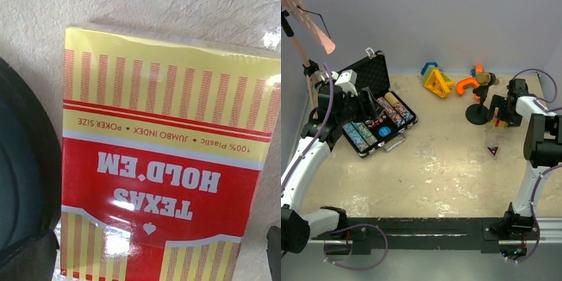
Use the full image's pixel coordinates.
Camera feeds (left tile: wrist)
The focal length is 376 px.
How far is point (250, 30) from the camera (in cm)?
12.1
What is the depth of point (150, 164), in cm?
12.2
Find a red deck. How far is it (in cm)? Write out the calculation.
Pixel: (164, 156)
Endpoints: (63, 149), (257, 182)
Apparent span = √((257 - 63)² + (182 - 149)²) = 197 px
Physical span ≈ 6.5 cm
Distance from the camera = focal length × physical span / apparent span = 376 × 6.5 / 197 = 12.4 cm
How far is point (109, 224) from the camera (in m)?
0.133
